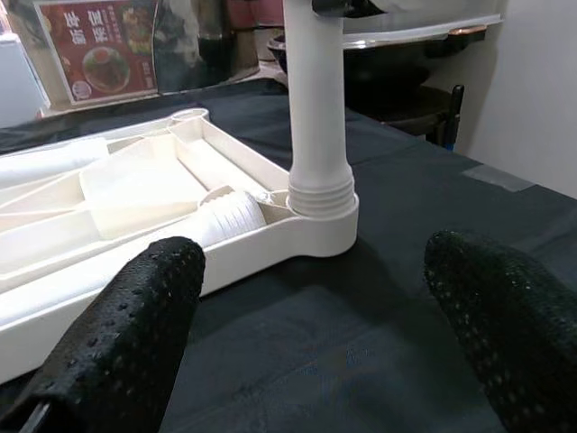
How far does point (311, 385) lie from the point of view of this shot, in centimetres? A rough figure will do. 17 cm, roughly.
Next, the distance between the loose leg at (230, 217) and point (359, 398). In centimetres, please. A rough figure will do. It's about 13 cm.
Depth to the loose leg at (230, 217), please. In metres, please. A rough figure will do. It's roughly 0.24 m from the lens.
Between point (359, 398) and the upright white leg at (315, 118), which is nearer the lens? Point (359, 398) is closer.
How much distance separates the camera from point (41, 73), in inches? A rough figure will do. Maybe 29 in.
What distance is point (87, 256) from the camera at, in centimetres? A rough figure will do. Maybe 23 cm.
